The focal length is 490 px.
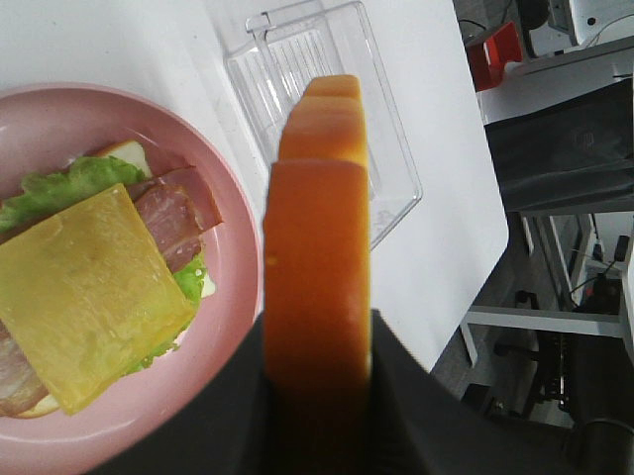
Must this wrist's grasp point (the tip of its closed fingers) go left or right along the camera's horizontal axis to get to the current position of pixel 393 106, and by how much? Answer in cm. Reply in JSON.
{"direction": "right", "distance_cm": 7.4}

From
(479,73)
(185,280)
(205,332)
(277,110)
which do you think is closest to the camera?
(185,280)

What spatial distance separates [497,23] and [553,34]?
425 millimetres

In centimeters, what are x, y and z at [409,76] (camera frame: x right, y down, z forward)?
(10.8, -15.9, 56.0)

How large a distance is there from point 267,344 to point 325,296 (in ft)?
0.044

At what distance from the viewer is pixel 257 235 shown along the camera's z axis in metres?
0.332

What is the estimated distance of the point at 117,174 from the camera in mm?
263

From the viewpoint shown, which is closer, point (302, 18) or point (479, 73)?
point (302, 18)

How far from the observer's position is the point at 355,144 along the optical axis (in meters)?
0.095

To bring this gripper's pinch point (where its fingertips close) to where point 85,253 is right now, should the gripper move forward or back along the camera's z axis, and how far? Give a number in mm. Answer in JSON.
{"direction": "forward", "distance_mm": 117}

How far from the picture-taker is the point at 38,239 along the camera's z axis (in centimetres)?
22.4

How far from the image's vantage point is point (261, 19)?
14.46 inches

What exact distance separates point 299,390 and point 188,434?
0.79 inches

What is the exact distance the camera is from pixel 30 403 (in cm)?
22.2

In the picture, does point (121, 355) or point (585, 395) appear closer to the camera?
point (121, 355)

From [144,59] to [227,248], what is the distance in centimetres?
13.3

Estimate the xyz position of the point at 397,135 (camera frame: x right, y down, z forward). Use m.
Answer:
(0.078, -0.076, 0.460)

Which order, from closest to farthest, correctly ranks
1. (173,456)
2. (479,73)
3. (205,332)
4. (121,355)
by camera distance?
1. (173,456)
2. (121,355)
3. (205,332)
4. (479,73)

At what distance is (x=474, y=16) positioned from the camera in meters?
2.531

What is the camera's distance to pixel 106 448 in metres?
0.261

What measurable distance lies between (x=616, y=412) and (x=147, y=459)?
2.677 metres

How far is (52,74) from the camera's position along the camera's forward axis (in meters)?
0.272

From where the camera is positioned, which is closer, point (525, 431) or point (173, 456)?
point (173, 456)

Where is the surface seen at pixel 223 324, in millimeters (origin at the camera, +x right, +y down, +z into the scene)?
(-61, 72, 326)

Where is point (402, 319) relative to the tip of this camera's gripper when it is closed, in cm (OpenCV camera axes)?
(9.3, 7.8, 39.9)

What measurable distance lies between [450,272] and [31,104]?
0.490 m

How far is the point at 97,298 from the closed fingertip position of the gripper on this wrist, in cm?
15.8
